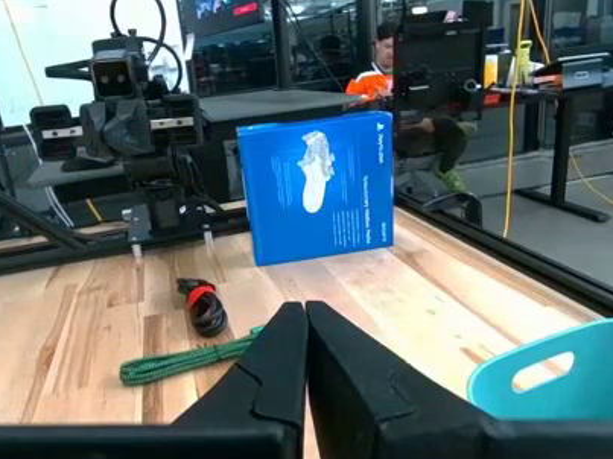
Check whether the distance from the camera to pixel x=525, y=73 exceeds 6 m. no
Which sits in front relative to the camera, pixel x=90, y=125 or pixel x=247, y=56? Answer in a sentence. Pixel x=90, y=125 is the nearer one.
Give me the depth of pixel x=384, y=66. Give it in m. Tell me briefly. Around 3.41 m.
Does the camera see pixel x=47, y=268 at a greater distance than pixel x=587, y=37? no
Say the depth of pixel x=528, y=186. Give it in m. Answer in a sentence. I'd say 3.52 m.
